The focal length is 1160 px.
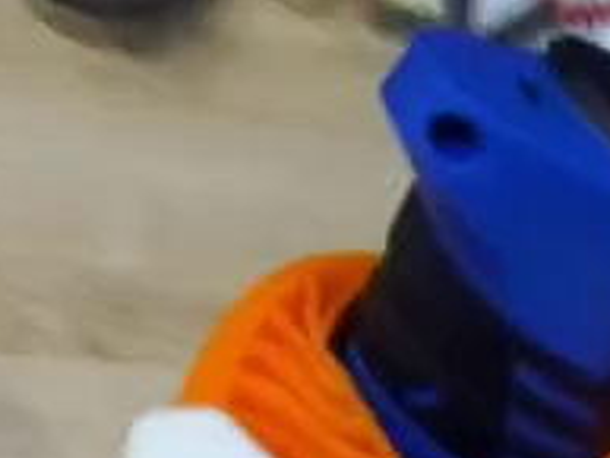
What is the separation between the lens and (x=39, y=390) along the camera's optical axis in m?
0.521

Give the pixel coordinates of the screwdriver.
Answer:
[513, 289]

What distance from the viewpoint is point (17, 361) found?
1.726ft

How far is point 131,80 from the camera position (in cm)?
59.0

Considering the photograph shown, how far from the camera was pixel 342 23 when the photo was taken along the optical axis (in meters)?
0.618

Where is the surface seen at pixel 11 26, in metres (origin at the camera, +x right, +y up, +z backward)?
(-0.142, 0.099, -0.596)

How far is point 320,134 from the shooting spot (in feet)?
1.934

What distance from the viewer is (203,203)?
567 mm

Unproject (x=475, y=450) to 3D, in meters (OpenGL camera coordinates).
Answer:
(0.025, -0.033, -0.169)

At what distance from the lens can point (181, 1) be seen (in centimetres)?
58.1

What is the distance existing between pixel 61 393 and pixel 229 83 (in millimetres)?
177

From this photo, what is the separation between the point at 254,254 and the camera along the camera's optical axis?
1.830 ft
